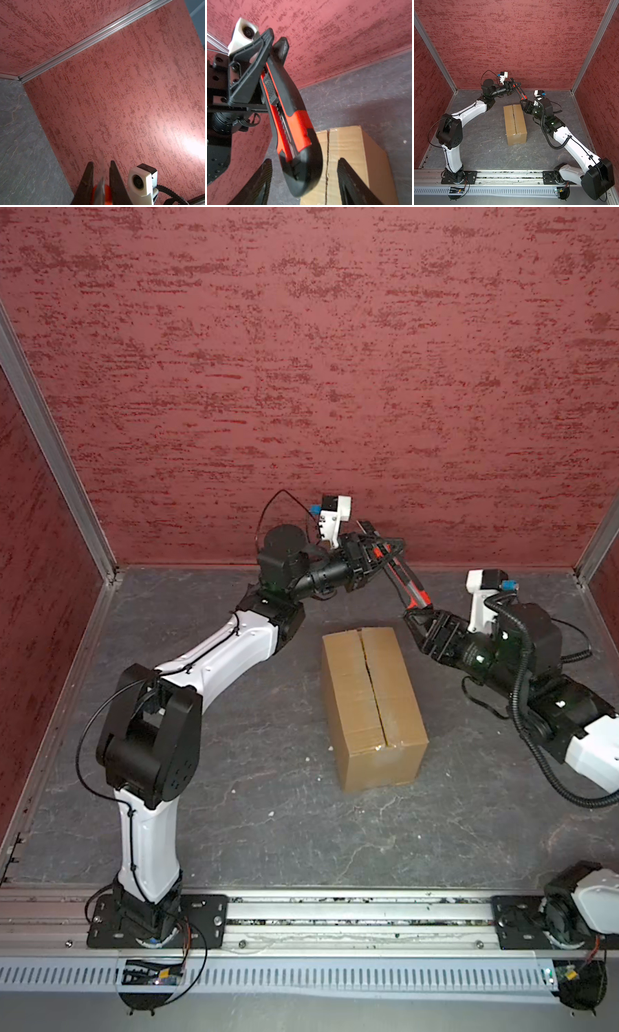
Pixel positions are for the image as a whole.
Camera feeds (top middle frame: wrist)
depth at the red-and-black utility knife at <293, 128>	3 in.
